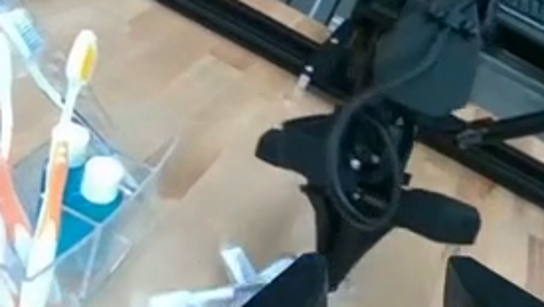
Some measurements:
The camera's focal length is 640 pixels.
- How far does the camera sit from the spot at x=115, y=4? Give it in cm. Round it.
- 77 cm, roughly.
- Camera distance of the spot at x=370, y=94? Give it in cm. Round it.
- The camera is 40 cm from the spot at x=370, y=94.
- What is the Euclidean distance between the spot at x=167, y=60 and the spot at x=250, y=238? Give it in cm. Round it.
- About 26 cm.
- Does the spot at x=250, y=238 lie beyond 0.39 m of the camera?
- Yes
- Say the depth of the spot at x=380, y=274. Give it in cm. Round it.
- 57 cm from the camera.
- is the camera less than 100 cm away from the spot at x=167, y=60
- Yes
